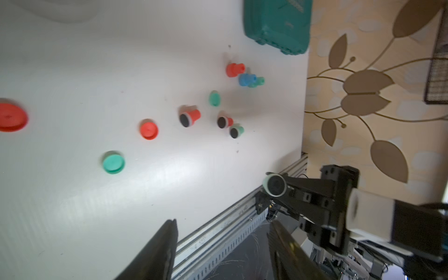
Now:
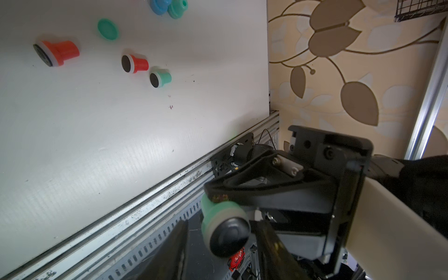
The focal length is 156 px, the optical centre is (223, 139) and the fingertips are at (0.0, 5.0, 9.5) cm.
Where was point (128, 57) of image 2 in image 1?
[224, 118]
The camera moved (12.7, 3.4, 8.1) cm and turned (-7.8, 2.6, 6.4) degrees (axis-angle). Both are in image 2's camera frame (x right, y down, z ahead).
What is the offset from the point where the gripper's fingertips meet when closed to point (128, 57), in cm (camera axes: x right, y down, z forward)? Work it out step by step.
Same point in image 1: (224, 118)
Lens distortion: small
With the camera's turn undone = (224, 118) rotated by (7.8, -2.6, -6.4) degrees = (213, 96)
Parallax in x = 213 - 128 = 85 px
Pixels from centre = 213 - 223 = -10 px
Depth = (focal length * move right - pixels from centre * move ahead) / parallax = (156 * 12.7 - (-10) * 8.1) / 85 = (1981.2 - (-81)) / 85 = 2062.2 / 85 = 24.3 cm
Right of the camera ≈ -14.9 cm
Down from the camera ≈ -11.9 cm
From the fingertips = (right, down, depth) - fingertips = (-14.9, -11.9, 24.3) - (0.0, 5.0, 9.5) = (-14.9, -16.9, 14.8) cm
Would the fingertips close on that exact spot? no
